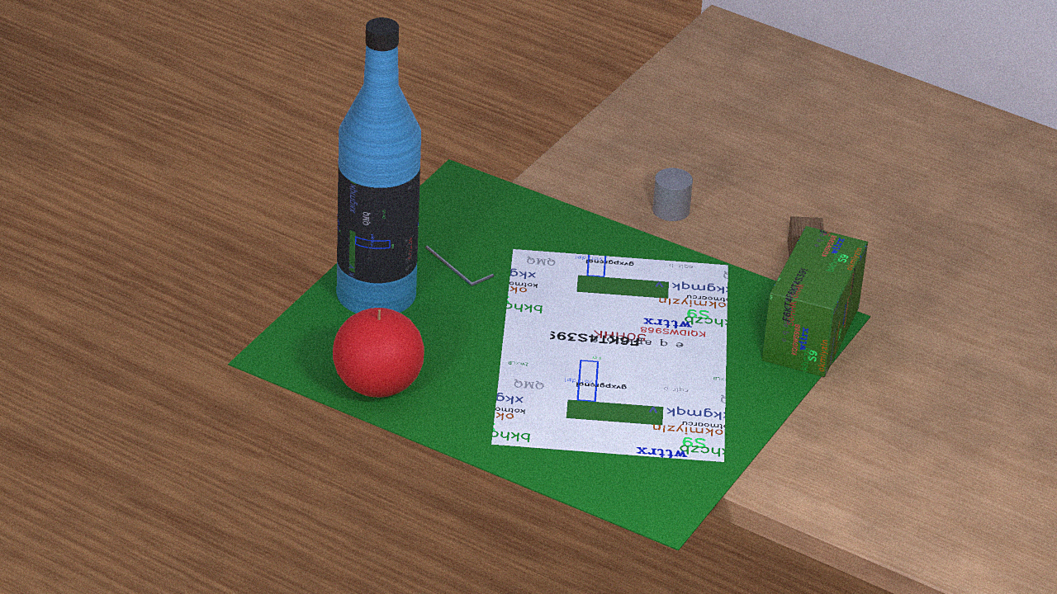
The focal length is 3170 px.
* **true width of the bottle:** 7 centimeters
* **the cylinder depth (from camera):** 312 centimeters
